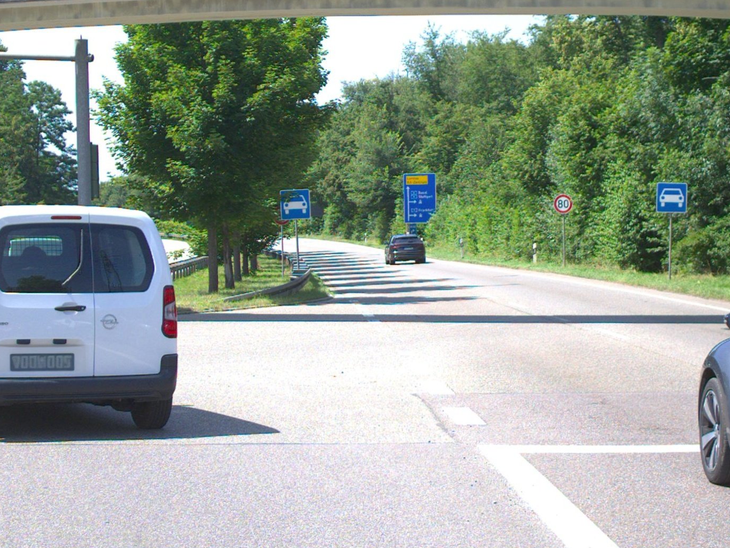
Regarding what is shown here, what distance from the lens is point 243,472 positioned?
39.6 feet

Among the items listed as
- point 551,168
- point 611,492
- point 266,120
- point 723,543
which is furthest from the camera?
point 551,168

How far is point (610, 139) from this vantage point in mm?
66759

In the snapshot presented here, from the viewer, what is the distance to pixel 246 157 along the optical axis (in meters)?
44.2

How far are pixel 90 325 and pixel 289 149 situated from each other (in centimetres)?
3173

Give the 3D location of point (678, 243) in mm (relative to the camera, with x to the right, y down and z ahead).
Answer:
(10674, -1017, 62388)

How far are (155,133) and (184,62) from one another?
2736mm

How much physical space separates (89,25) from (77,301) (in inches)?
897

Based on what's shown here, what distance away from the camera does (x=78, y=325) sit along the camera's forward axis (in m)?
13.5

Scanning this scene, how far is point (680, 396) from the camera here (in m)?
18.0

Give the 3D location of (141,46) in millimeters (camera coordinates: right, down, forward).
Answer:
(-5423, -5491, 44039)

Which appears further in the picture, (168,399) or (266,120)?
(266,120)

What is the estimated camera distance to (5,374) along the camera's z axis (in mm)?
13258

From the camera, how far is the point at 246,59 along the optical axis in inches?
1723

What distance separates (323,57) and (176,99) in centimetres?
391

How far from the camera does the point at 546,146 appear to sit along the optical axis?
262 feet

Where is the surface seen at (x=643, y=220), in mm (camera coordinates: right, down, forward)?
(9385, -1809, 61655)

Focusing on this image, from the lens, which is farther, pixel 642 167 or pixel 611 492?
pixel 642 167

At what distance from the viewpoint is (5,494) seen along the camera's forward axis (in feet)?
35.8

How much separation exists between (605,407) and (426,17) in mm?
18206

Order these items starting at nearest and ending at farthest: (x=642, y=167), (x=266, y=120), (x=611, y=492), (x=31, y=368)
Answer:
(x=611, y=492) → (x=31, y=368) → (x=266, y=120) → (x=642, y=167)

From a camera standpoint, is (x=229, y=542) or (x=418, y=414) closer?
(x=229, y=542)

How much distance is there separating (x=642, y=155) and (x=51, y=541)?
5078cm
